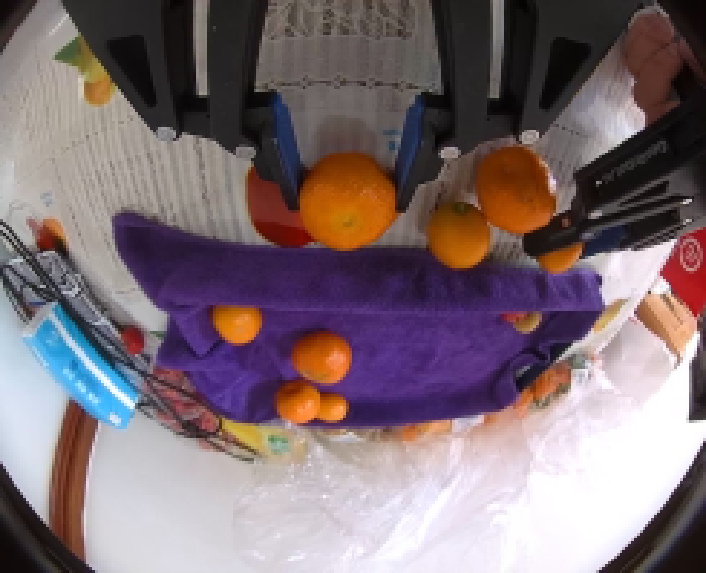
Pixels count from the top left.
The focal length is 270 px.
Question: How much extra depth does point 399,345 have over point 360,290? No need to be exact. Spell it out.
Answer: Eight centimetres.

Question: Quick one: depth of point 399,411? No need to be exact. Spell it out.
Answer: Twenty-eight centimetres.

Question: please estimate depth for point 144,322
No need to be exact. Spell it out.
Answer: Nineteen centimetres.

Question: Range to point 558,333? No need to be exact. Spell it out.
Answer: Twenty centimetres.

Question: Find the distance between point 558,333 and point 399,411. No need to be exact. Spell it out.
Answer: Nineteen centimetres.

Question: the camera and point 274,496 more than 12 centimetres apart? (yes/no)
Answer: Yes.

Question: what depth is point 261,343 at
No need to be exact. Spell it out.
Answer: Twenty centimetres.

